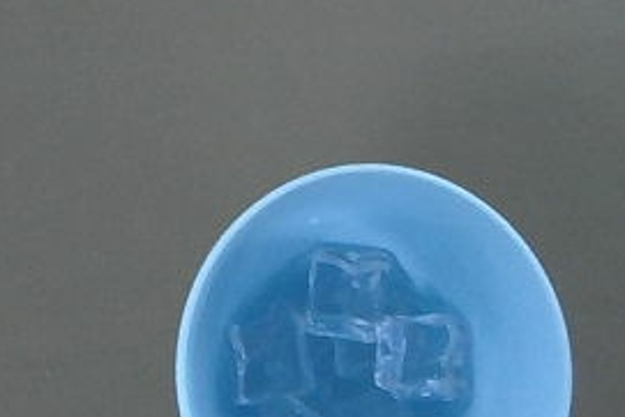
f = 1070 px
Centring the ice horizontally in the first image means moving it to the left.
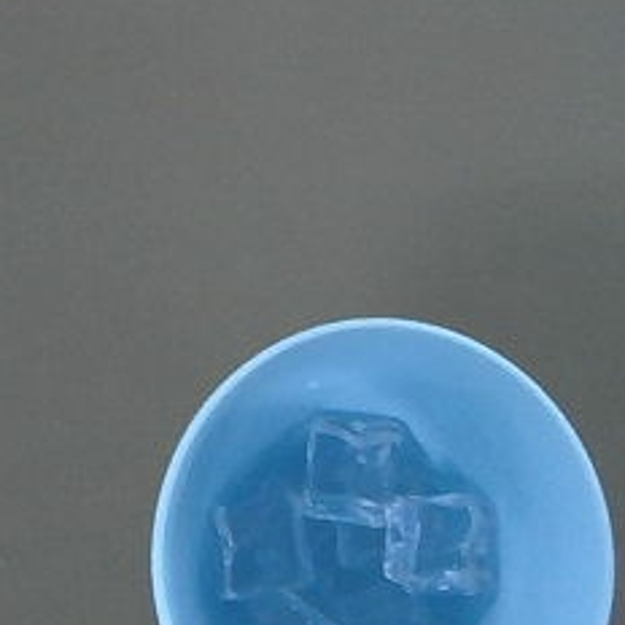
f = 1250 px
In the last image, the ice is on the right.
